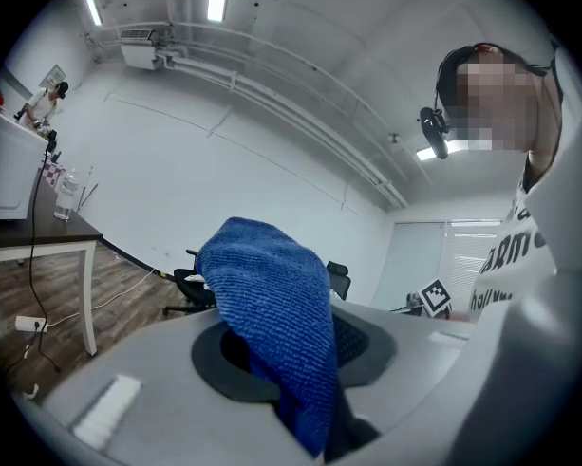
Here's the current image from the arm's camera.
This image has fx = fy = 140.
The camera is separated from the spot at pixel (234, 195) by 1.9 m.
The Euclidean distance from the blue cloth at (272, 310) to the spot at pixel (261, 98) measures 2.3 m.
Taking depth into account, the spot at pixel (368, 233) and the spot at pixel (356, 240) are 0.4 m apart.
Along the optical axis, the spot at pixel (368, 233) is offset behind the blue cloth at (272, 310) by 2.8 m.
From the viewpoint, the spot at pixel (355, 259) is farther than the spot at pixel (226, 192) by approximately 0.9 m.
